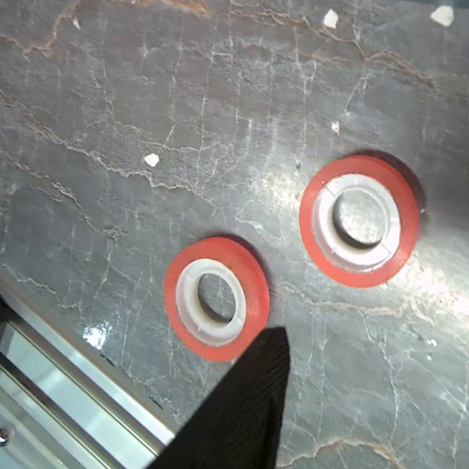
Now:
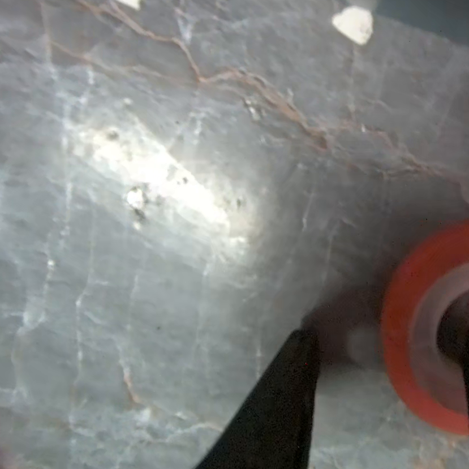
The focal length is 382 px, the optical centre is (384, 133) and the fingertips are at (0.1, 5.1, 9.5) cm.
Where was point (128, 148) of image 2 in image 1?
[333, 100]
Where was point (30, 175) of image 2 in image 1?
[289, 119]
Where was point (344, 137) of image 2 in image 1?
[443, 81]
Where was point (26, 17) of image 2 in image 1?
[288, 41]
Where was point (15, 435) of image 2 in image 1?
[279, 264]
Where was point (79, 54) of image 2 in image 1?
[310, 55]
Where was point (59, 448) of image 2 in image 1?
[300, 274]
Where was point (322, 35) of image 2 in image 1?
[426, 25]
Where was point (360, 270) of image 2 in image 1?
[459, 163]
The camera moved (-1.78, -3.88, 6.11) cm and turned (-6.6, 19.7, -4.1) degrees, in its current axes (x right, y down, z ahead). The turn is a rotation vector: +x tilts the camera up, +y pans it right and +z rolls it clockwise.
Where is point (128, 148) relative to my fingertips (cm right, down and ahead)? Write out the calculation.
Same point in image 1: (333, 100)
Lens distortion: small
Corrected for the turn = (333, 100) rotated by (6.6, -19.7, 4.1) degrees = (189, 39)
Disparity in y = 39 - 148 = -109 px
Pixels from centre = 39 - 133 = -94 px
Depth = (focal length × move down - pixels from centre × move ahead) / disparity = (382 × (-3.88) - (-94) × 6.11) / (-109) = (-1482.16 - (-574.34)) / (-109) = -907.82 / (-109) = 8.3 cm
Right of the camera = (x - centre x) × depth / focal length = (128 - 384) × 8.3 / 382 = -5.6 cm
Down from the camera = (y - centre y) × depth / focal length = (148 - 133) × 8.3 / 382 = 0.3 cm
Offset = (right, down, depth) - fingertips = (-5.6, 0.3, 8.3) - (0.1, 5.1, 9.5) = (-5.7, -4.8, -1.2) cm
Would closing now pinch that exact spot? no
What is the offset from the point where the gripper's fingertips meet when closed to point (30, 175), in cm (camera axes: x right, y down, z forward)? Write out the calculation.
Same point in image 1: (289, 119)
Lens distortion: small
Corrected for the turn = (289, 119) rotated by (6.6, -19.7, 4.1) degrees = (130, 55)
Disparity in y = 55 - 175 = -120 px
Pixels from centre = 55 - 133 = -78 px
Depth = (focal length × move down - pixels from centre × move ahead) / disparity = (382 × (-3.88) - (-78) × 6.11) / (-120) = (-1482.16 - (-476.58)) / (-120) = -1005.58 / (-120) = 8.4 cm
Right of the camera = (x - centre x) × depth / focal length = (30 - 384) × 8.4 / 382 = -7.8 cm
Down from the camera = (y - centre y) × depth / focal length = (175 - 133) × 8.4 / 382 = 0.9 cm
Offset = (right, down, depth) - fingertips = (-7.8, 0.9, 8.4) - (0.1, 5.1, 9.5) = (-7.9, -4.2, -1.1) cm
Would closing now pinch that exact spot? no
